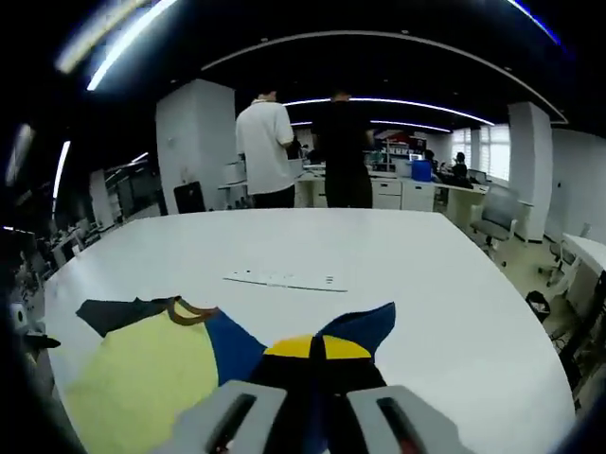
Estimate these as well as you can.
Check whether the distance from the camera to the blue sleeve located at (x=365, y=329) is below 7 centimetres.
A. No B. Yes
A. No
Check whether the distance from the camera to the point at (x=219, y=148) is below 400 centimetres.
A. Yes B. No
A. Yes
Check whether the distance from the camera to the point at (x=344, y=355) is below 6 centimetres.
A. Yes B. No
B. No
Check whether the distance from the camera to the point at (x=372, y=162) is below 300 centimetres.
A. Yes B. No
B. No
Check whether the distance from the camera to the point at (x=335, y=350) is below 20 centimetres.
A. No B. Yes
B. Yes
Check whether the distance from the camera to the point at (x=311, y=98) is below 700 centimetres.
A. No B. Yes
B. Yes
